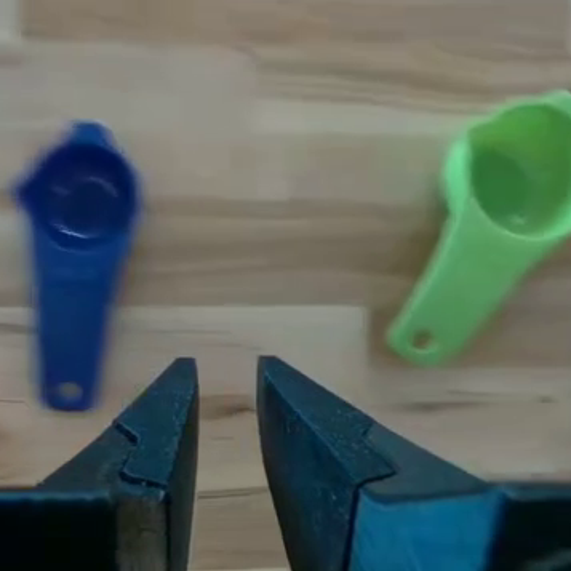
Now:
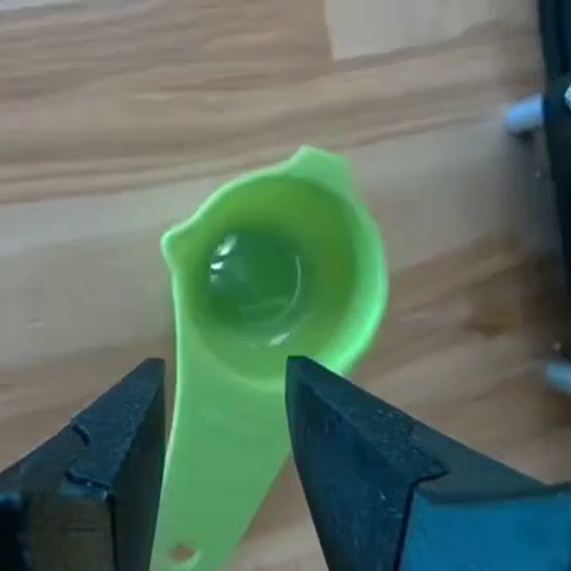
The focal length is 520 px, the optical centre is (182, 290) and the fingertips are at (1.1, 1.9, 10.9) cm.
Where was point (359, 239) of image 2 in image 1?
out of view
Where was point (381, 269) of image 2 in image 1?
out of view
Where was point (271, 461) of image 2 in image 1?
[503, 283]
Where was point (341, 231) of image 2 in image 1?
[565, 158]
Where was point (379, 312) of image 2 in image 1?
out of view
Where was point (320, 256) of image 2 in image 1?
[540, 178]
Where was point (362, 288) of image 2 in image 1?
out of view
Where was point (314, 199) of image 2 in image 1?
[551, 132]
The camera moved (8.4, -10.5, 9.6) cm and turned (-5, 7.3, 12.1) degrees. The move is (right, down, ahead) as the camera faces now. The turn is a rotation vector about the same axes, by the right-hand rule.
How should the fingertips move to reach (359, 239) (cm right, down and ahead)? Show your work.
In image 1: out of view, so can't triangulate
Depth ≈ 16.2 cm
Right of the camera = (x - centre x) · depth / focal length = (359 - 182) · 16.2 / 520 = 5.5 cm
Down from the camera = (y - centre y) · depth / focal length = (239 - 290) · 16.2 / 520 = -1.6 cm
Offset = (right, down, depth) - fingertips = (5.5, -1.6, 16.2) - (1.1, 1.9, 10.9) = (4.4, -3.5, 5.3) cm
Between the fingers? no
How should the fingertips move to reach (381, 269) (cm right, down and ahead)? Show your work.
In image 1: out of view, so can't triangulate
Depth ≈ 16.2 cm
Right of the camera = (x - centre x) · depth / focal length = (381 - 182) · 16.2 / 520 = 6.2 cm
Down from the camera = (y - centre y) · depth / focal length = (269 - 290) · 16.2 / 520 = -0.7 cm
Offset = (right, down, depth) - fingertips = (6.2, -0.7, 16.2) - (1.1, 1.9, 10.9) = (5.1, -2.6, 5.3) cm
Between the fingers? no
